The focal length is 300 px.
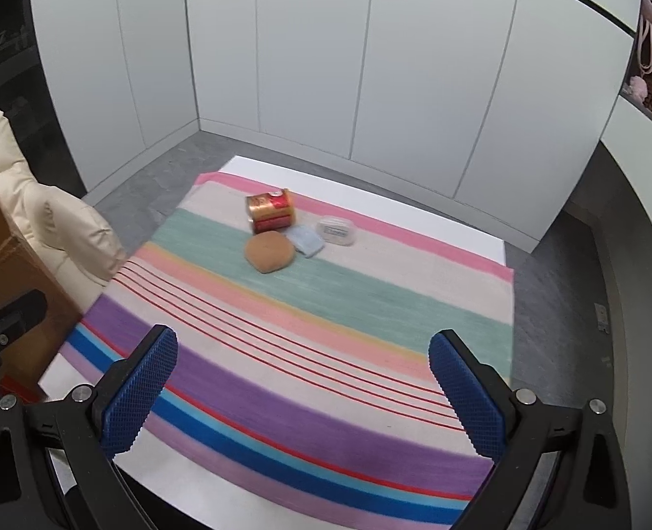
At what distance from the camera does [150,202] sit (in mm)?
1092

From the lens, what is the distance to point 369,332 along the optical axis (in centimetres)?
35.8

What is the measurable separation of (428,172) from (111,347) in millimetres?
1152

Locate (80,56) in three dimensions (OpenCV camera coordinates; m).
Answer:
(-0.892, -0.754, 0.635)

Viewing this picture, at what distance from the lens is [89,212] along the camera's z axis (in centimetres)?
34.6

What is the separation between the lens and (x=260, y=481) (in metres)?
0.24

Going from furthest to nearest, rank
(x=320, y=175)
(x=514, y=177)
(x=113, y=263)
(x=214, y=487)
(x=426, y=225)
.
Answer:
(x=320, y=175) → (x=514, y=177) → (x=426, y=225) → (x=113, y=263) → (x=214, y=487)

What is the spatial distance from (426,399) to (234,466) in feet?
0.71

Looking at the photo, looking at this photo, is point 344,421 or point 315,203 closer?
point 344,421

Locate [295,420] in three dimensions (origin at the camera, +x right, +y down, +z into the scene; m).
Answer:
(-0.029, 0.162, 0.285)

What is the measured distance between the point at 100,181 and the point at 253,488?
53.12 inches

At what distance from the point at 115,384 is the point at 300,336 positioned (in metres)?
0.29

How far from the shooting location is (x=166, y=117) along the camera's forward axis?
1.22 metres

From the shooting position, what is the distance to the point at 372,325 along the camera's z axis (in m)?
0.36

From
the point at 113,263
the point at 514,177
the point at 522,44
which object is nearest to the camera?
the point at 113,263

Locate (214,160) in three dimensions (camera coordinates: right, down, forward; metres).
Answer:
(-0.522, -0.488, 1.299)

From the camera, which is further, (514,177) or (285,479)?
(514,177)

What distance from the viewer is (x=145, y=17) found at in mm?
779

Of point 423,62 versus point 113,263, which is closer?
point 113,263

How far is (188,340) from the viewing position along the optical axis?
0.32m

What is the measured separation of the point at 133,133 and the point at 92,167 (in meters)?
0.26

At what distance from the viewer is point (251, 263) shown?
15.57 inches

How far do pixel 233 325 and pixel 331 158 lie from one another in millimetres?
1077
